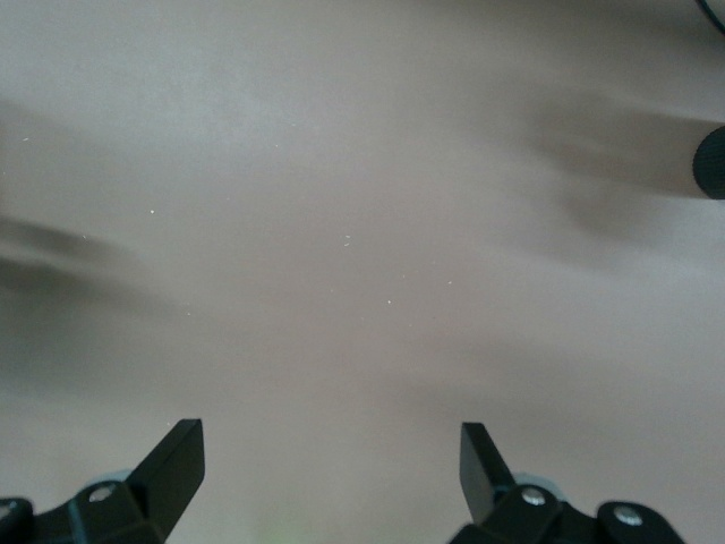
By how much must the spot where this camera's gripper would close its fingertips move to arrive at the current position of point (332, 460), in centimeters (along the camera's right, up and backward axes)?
(-3.7, -21.4, -47.6)

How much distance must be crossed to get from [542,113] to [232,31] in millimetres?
406

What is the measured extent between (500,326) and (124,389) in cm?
54.4

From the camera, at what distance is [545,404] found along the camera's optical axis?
0.62 m

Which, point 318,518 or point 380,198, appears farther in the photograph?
point 318,518

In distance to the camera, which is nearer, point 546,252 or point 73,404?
point 546,252

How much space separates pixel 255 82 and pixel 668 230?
573 mm

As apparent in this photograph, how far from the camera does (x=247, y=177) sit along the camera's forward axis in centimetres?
57.8

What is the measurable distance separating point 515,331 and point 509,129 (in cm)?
26.8

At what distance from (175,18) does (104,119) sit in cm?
15.9

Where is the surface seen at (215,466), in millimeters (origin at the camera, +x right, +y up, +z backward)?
(-222, -286, -647)

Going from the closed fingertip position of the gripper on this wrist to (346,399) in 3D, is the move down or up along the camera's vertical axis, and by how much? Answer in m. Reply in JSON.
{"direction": "down", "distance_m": 0.119}

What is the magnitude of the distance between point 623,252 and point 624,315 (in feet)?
0.29

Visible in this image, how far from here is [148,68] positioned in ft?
1.83

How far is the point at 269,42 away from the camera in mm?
550

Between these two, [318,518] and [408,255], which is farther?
[318,518]

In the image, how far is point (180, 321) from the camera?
2.009ft

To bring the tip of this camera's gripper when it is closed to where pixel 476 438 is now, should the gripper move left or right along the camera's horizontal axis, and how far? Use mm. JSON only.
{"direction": "right", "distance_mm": 45}

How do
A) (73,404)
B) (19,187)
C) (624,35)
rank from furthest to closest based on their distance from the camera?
(73,404) > (19,187) > (624,35)

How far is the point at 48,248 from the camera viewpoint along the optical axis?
0.60m

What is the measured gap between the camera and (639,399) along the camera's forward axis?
0.61m

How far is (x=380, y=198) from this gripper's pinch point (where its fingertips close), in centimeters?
44.4

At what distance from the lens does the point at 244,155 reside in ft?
1.88

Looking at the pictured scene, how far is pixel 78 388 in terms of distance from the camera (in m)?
0.63

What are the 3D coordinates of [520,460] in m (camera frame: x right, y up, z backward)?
(0.225, -0.271, -0.631)

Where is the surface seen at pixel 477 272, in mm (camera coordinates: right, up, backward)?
(151, 2, -589)

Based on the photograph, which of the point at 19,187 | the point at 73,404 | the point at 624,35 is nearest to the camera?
the point at 624,35
